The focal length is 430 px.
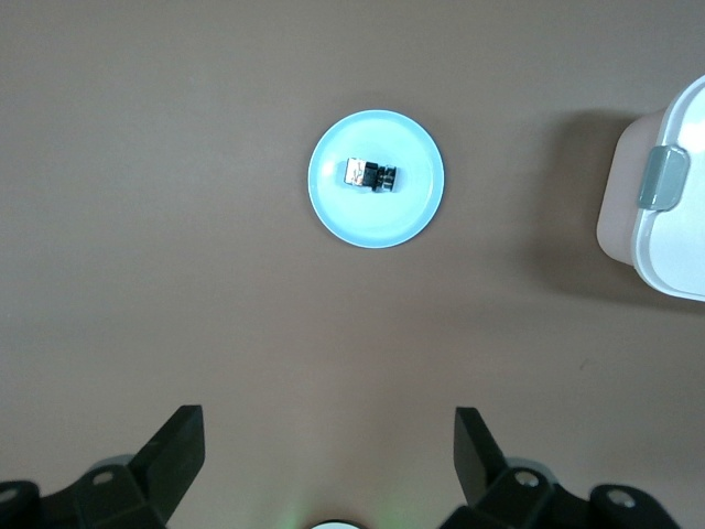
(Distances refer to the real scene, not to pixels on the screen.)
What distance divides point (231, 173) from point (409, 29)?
0.312 m

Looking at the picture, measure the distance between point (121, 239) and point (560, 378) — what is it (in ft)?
2.250

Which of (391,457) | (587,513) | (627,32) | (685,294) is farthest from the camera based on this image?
(391,457)

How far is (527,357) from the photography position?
63.4 centimetres

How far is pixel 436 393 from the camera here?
0.648 m

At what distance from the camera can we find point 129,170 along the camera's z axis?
2.008 ft

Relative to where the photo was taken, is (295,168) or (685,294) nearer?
(685,294)

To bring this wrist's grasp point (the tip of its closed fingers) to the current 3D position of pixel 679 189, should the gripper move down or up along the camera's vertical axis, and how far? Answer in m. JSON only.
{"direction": "up", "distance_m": 0.145}

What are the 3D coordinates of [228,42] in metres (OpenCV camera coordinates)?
(-0.174, -0.310, 0.579)

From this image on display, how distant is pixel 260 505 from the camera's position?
27.24 inches

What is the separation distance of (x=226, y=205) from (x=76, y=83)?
0.268 meters

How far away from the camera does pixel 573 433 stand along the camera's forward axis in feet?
2.134

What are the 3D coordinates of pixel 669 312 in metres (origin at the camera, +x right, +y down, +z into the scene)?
(0.455, 0.063, 0.614)

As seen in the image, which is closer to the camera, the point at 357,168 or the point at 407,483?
the point at 357,168

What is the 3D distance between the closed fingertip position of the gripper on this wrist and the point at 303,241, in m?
0.471

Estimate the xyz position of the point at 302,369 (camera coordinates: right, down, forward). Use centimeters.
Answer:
(-8.2, 15.3, 65.1)

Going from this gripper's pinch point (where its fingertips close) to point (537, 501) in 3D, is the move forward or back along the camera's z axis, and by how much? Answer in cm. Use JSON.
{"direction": "back", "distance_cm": 6.9}

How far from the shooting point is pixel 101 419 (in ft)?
2.225

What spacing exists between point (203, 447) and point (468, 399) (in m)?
0.560

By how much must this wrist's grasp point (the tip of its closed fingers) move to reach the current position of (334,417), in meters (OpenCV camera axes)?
(-0.023, 0.167, 0.497)

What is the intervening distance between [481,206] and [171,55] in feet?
1.573

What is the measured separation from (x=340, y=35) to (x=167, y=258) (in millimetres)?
399

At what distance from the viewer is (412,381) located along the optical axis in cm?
64.7

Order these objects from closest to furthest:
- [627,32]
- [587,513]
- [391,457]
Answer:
1. [587,513]
2. [627,32]
3. [391,457]

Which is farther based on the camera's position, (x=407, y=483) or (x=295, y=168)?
(x=407, y=483)

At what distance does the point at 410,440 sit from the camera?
0.662m

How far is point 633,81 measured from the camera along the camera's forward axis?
1.855ft
